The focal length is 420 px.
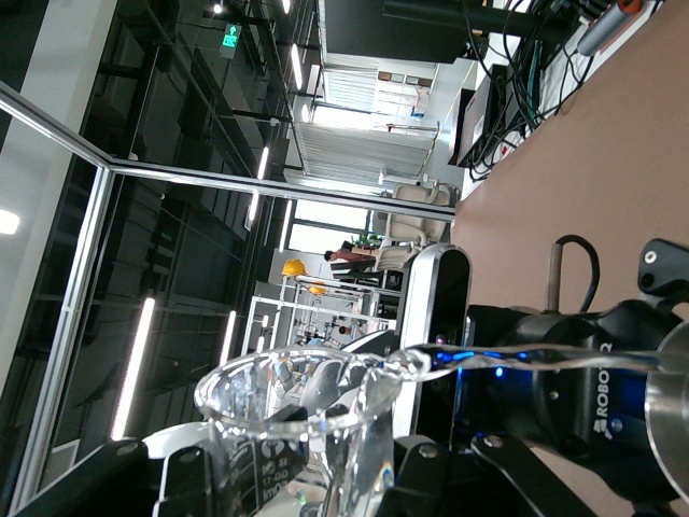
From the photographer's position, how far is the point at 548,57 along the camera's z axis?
772mm

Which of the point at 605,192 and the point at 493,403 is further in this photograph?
the point at 605,192

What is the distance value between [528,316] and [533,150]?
25.95 inches

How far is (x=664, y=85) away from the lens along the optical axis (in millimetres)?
443

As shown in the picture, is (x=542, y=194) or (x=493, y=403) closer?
(x=493, y=403)

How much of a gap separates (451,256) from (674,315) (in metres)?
0.089

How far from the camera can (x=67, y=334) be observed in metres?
1.256

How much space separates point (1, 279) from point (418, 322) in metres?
2.750

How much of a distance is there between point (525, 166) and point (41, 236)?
2627mm

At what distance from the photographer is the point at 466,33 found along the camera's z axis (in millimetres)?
885

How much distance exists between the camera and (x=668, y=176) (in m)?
0.416

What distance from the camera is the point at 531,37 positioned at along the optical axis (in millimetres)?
743

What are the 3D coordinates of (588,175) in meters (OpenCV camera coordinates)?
(0.332, -0.117, 0.569)

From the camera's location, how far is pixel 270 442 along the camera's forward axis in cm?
9.9

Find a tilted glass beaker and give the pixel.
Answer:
(297, 431)

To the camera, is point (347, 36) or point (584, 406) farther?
point (347, 36)

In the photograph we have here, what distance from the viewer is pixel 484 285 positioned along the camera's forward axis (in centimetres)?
93.0

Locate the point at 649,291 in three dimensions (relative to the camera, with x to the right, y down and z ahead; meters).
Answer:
(0.118, 0.012, 0.161)
